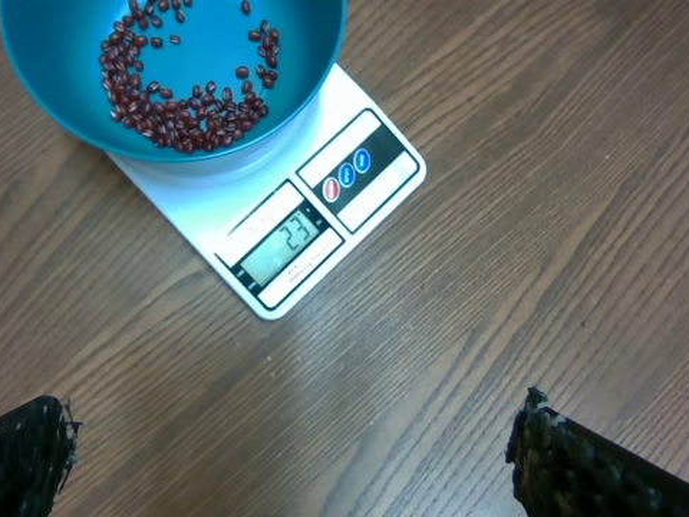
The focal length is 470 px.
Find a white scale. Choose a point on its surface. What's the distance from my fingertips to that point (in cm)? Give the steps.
Where the fingertips would meet: pixel (291, 424), depth ≈ 9.5 cm
White scale: pixel (273, 216), depth ≈ 29.9 cm
Forward = object depth − fingertip depth = 29.9 − 9.5 = 20.4 cm
Right of the fingertips ≈ -1.3 cm
Down from the fingertips ≈ -6.1 cm
Distance = √(forward² + right² + down²) = √(20.4² + (-1.3)² + (-6.1)²) = 21.3 cm
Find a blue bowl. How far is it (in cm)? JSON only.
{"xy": [53, 30], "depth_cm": 25.1}
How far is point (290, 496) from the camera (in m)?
0.300
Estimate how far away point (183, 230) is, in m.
0.293
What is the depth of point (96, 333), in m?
0.303
